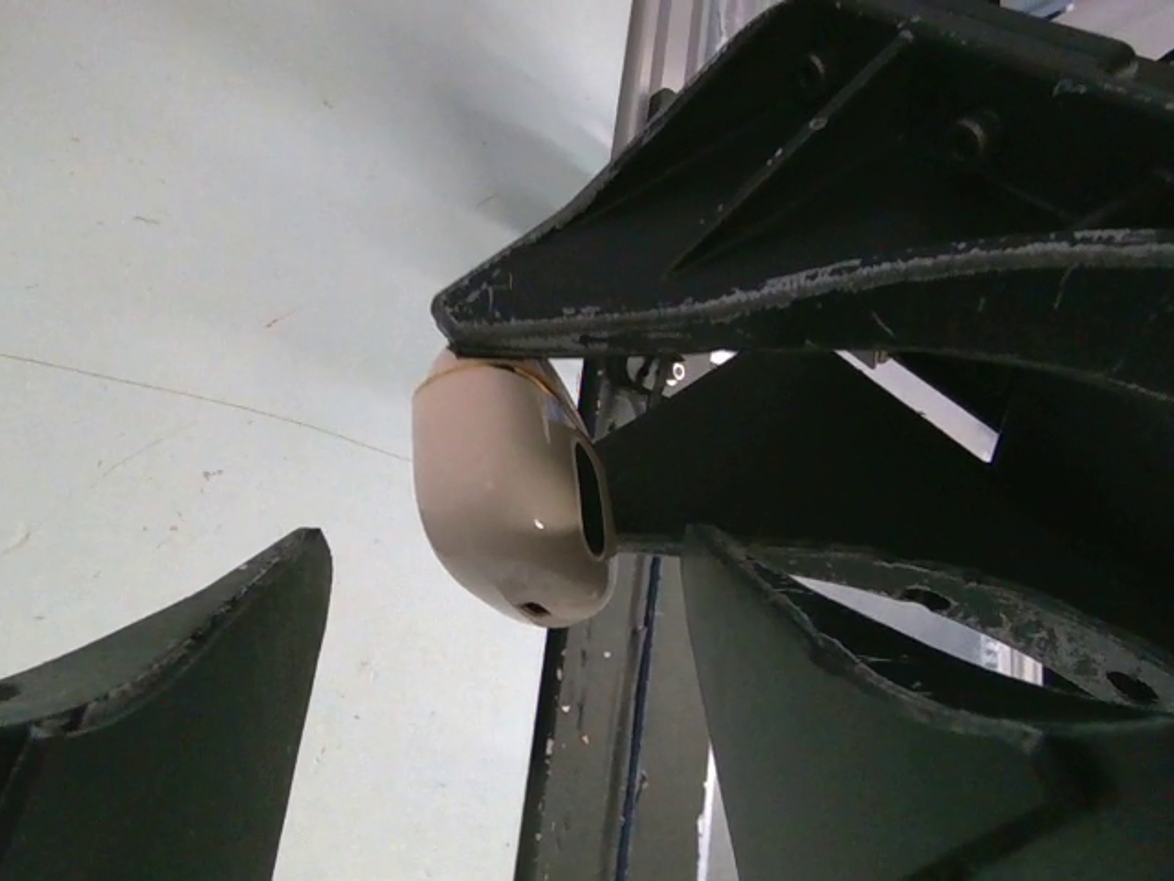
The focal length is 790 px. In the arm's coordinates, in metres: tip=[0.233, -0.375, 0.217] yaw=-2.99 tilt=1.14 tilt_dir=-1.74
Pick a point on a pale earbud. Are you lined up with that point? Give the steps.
Pale earbud: pixel (507, 467)
Where the gripper would land if it went straight down: (501, 542)
Gap right in the picture ≈ -0.020 m
Gap up in the picture ≈ 0.009 m
Picture right, in the arm's axes = (cos(yaw), sin(yaw)) = (cos(-2.99), sin(-2.99)) = (-0.989, -0.151)
Picture up, in the arm's axes = (-sin(yaw), cos(yaw)) = (0.151, -0.989)
Move = gap right · picture right + gap up · picture up = -0.020 · (-0.989, -0.151) + 0.009 · (0.151, -0.989) = (0.021, -0.006) m
New position = tip + move = (0.233, -0.375) + (0.021, -0.006) = (0.254, -0.381) m
Length of the move = √(0.021² + (-0.006)²) = 0.022 m
Lined up (within 0.02 m)? 0.022 ≥ 0.02, so no
